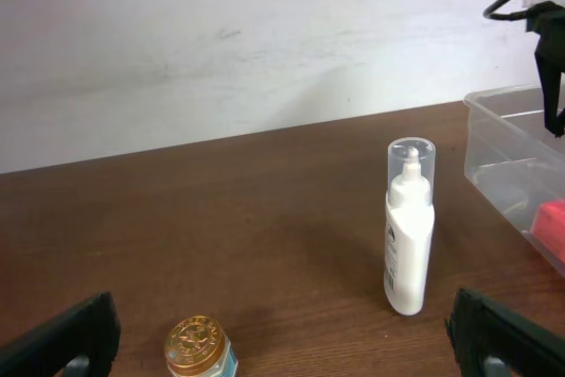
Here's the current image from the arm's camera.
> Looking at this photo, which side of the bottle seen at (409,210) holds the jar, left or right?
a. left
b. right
a. left
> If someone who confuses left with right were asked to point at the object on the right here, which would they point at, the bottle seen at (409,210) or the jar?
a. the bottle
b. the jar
b. the jar
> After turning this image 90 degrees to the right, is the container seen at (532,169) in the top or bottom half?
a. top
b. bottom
b. bottom
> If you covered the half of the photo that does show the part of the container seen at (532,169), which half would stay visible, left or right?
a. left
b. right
a. left
